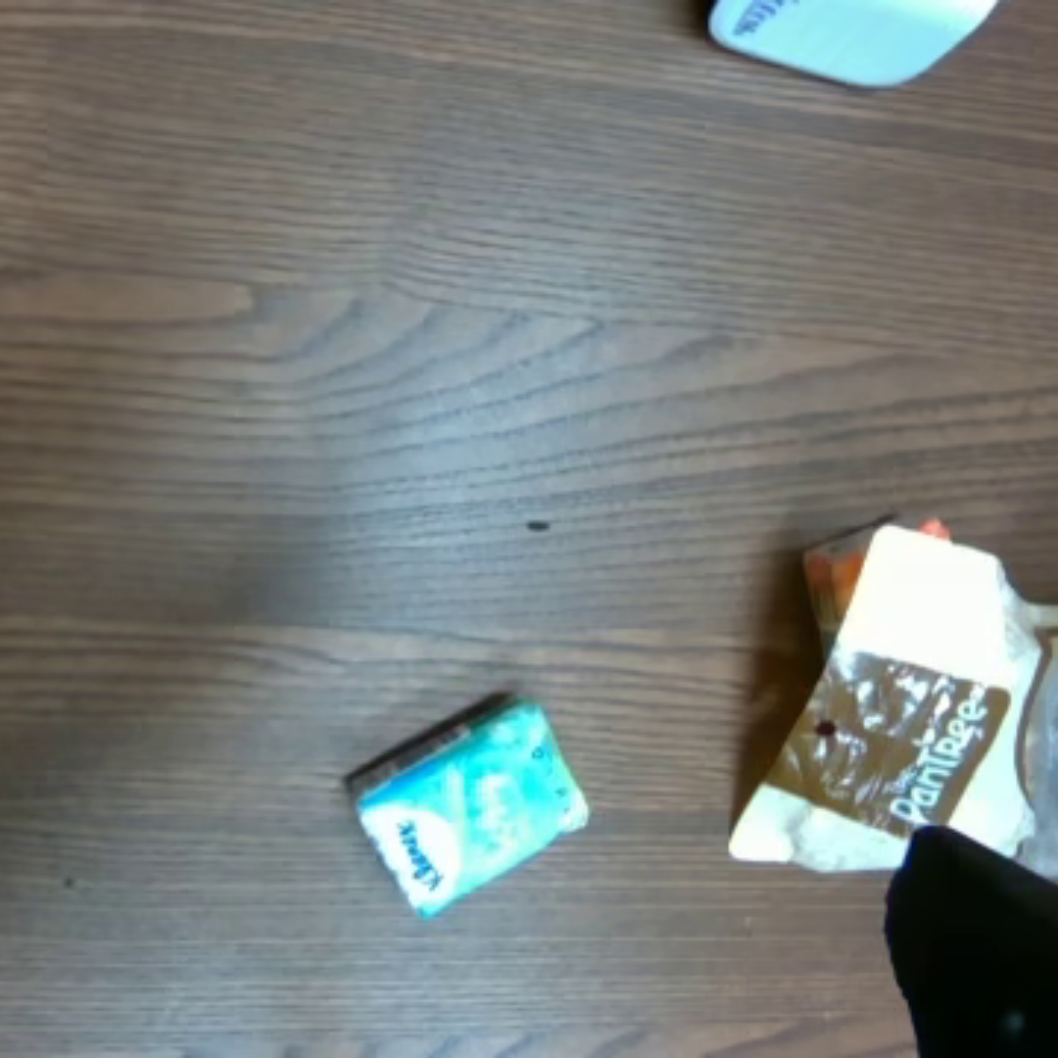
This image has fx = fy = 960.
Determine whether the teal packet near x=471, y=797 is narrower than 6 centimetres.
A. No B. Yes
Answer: A
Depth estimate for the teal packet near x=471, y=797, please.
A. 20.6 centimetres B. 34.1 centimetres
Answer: B
